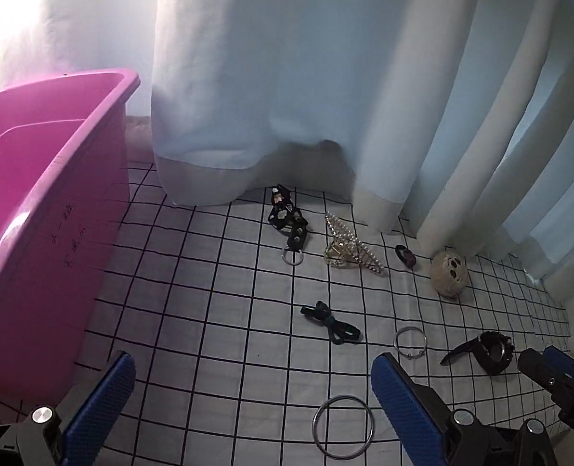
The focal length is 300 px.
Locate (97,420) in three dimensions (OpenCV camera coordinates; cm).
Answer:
(-5.6, 5.5, 6.1)

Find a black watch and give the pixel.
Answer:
[490, 351]

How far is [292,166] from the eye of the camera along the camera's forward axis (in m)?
0.44

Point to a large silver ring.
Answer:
(344,426)

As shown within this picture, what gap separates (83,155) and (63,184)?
0.108 ft

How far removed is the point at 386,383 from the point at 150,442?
0.24 meters

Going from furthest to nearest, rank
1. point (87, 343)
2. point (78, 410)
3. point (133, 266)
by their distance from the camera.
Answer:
1. point (133, 266)
2. point (87, 343)
3. point (78, 410)

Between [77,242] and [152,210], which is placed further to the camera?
[152,210]

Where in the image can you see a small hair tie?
[406, 255]

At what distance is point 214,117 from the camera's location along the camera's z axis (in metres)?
0.30

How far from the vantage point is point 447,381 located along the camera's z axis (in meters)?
0.32

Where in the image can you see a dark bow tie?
(331, 322)

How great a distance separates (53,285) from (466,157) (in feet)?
1.51

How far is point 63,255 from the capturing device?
0.606 feet

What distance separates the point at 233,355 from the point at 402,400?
232 mm

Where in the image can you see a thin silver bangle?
(409, 338)

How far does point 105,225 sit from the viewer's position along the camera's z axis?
27.8 cm

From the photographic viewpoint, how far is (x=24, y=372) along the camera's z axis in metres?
0.13

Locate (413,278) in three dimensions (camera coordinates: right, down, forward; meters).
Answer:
(0.190, 0.063, 0.410)

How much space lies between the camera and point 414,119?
29.9 centimetres

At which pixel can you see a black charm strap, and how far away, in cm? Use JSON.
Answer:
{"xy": [289, 221], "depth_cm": 40.0}

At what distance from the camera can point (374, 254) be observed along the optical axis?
0.42m
